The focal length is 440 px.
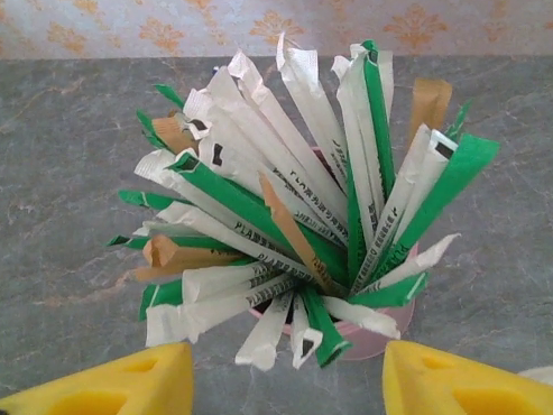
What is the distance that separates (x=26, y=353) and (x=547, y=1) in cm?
57.5

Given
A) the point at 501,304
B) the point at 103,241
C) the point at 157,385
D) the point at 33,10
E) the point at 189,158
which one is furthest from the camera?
the point at 33,10

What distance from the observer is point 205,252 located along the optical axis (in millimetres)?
210

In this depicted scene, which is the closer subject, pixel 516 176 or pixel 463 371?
pixel 463 371

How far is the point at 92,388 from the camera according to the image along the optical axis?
0.236ft

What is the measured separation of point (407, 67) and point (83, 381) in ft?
1.439

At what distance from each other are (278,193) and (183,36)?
352mm

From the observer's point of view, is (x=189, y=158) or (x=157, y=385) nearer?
(x=157, y=385)

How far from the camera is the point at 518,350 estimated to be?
31.9 centimetres

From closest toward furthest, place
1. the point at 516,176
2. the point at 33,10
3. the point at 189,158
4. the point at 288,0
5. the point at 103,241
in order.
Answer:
the point at 189,158
the point at 516,176
the point at 288,0
the point at 103,241
the point at 33,10

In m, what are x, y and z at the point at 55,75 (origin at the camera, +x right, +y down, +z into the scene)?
(-0.298, -0.178, 0.589)

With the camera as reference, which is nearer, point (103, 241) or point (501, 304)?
point (501, 304)

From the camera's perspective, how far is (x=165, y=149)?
19.0 cm

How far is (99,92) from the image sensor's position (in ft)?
1.811

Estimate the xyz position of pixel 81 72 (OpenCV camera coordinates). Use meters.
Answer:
(-0.257, -0.179, 0.577)

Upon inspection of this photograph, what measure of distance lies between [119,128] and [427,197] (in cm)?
42.7

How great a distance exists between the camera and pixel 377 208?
231 millimetres

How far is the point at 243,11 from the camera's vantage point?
0.447 m

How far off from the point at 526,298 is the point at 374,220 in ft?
0.590

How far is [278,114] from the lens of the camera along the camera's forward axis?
0.741ft

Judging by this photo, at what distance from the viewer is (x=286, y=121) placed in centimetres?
23.0

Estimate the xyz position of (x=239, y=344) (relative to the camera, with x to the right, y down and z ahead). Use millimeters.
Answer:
(-32, 118, 379)

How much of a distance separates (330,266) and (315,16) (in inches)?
11.20
